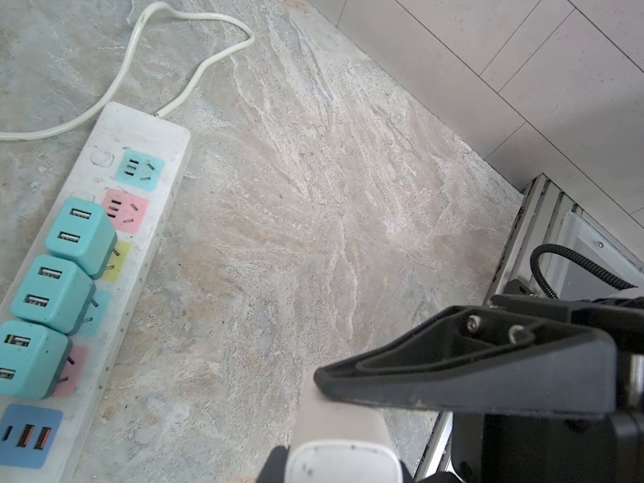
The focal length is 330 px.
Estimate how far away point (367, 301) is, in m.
0.38
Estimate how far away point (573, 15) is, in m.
0.41
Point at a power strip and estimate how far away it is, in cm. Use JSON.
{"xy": [136, 190], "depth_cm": 30.0}
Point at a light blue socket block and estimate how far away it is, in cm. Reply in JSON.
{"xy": [83, 236], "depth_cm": 23.1}
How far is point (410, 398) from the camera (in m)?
0.10
